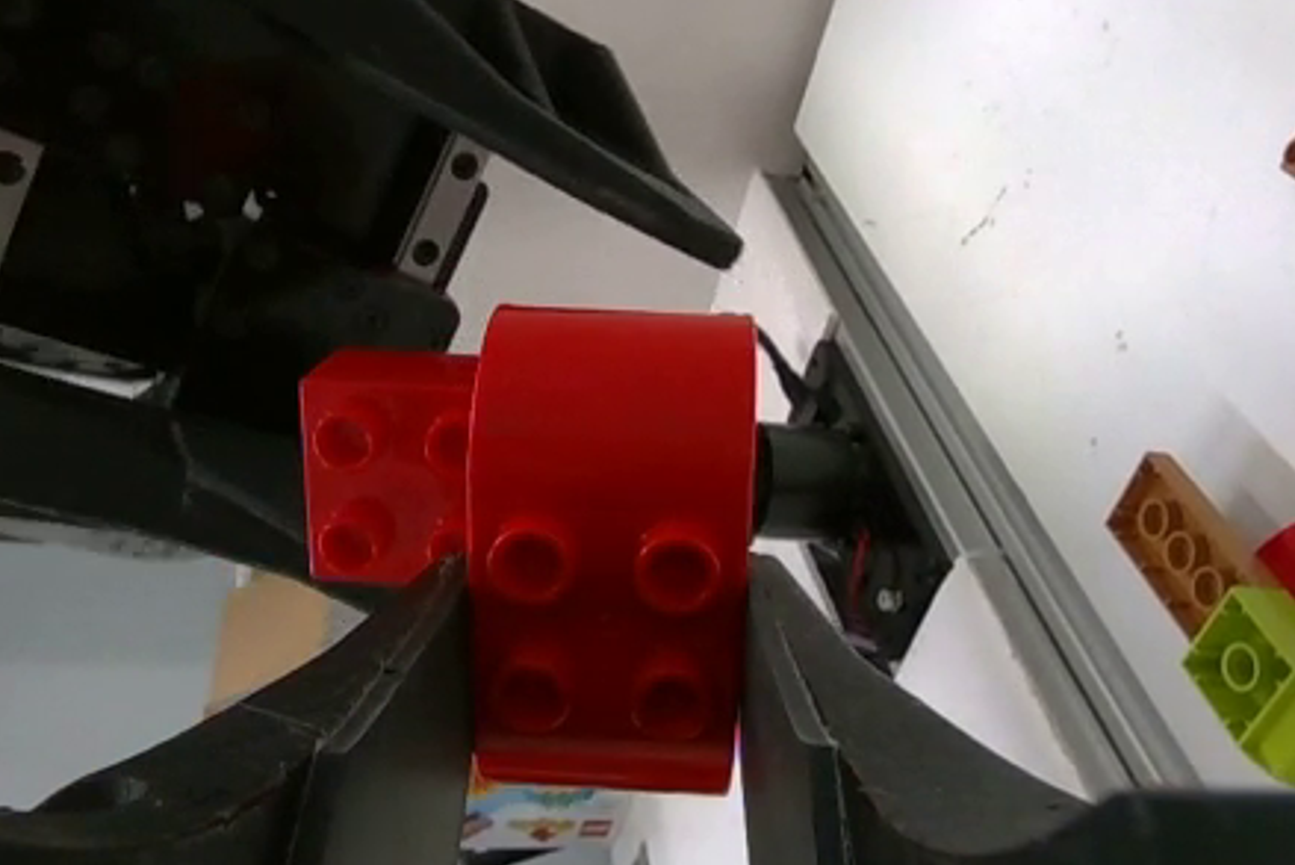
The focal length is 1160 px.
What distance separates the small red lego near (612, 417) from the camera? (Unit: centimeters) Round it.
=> Roughly 13 centimeters
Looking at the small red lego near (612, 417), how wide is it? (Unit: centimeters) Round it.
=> Roughly 3 centimeters
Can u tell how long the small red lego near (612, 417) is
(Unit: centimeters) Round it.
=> Roughly 5 centimeters
